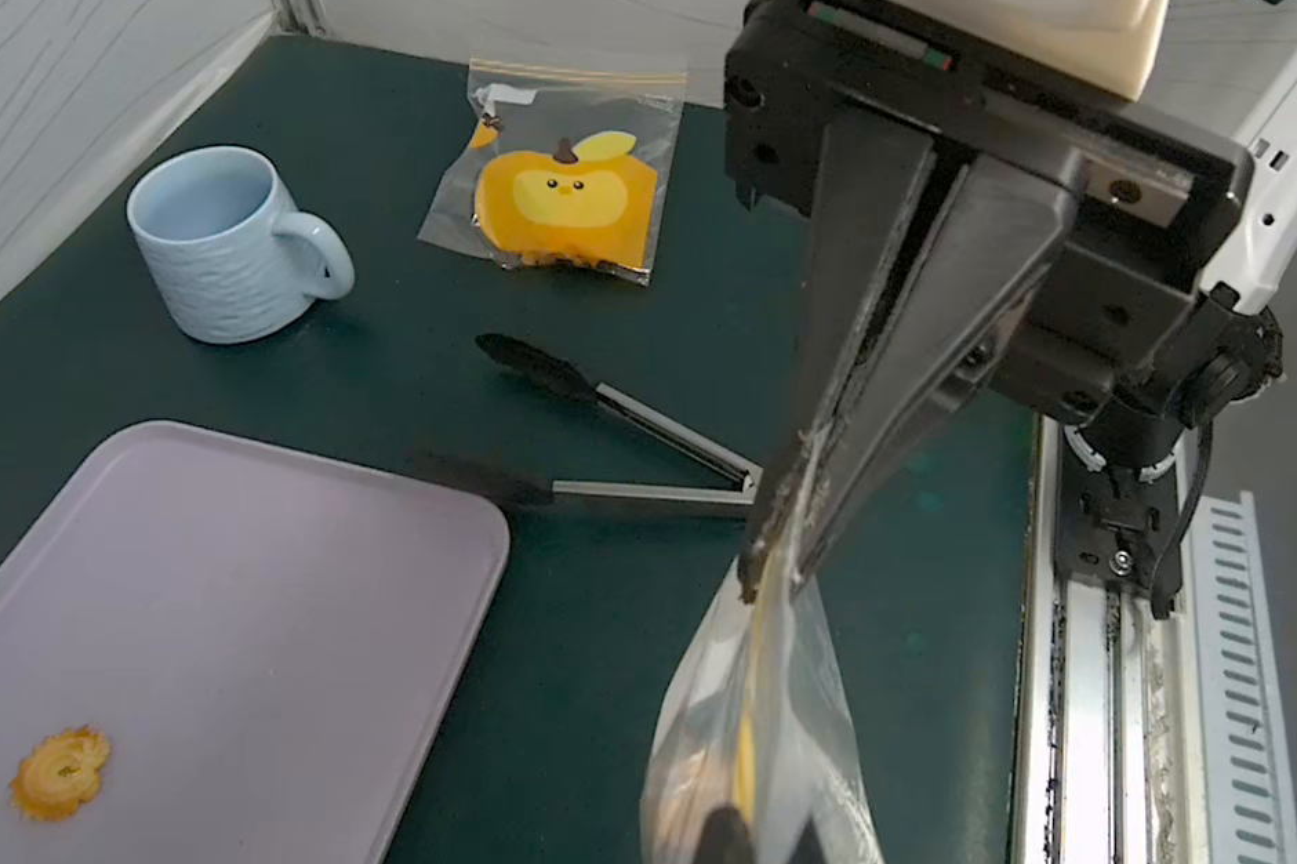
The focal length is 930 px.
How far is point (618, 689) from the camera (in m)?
0.49
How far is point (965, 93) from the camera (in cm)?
17.0
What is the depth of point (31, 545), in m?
0.53
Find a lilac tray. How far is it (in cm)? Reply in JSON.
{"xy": [238, 601], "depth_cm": 51.4}
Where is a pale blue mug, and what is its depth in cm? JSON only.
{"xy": [247, 261], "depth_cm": 59.6}
